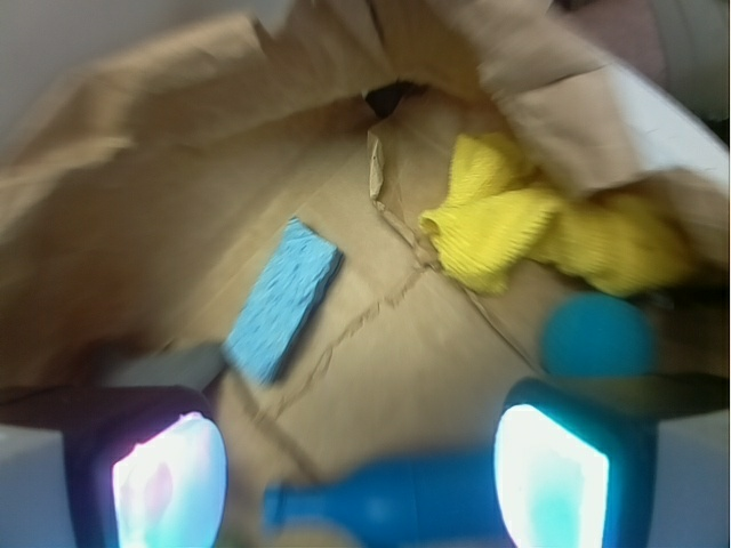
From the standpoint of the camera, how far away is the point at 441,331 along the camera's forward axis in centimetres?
17.3

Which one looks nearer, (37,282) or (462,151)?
(37,282)

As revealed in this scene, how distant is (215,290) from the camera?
0.19 m

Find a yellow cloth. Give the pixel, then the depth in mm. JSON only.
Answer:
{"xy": [538, 228], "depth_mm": 137}

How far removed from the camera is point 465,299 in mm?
175

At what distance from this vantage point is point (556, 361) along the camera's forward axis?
0.467ft

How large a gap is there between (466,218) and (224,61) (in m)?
0.10

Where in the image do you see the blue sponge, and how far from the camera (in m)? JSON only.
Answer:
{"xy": [281, 300], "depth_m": 0.163}

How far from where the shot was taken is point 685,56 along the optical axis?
0.32 metres

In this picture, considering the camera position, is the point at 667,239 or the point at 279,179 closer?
the point at 667,239

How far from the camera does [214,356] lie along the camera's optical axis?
0.16 m

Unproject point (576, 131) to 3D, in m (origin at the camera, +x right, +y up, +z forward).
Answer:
(0.065, 0.042, 0.102)

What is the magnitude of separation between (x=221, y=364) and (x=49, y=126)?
0.11 metres

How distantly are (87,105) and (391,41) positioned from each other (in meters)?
0.10

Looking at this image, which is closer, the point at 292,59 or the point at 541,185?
the point at 292,59

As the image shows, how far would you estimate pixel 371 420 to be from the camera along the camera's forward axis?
166 mm

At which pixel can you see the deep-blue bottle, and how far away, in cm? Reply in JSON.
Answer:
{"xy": [388, 504], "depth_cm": 13.2}

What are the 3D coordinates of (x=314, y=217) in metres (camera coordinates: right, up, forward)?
(-0.017, 0.032, 0.192)

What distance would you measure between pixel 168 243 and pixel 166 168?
0.04 metres

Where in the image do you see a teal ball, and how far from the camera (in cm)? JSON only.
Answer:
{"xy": [597, 336], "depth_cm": 13.3}

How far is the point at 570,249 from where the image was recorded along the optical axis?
0.14 meters
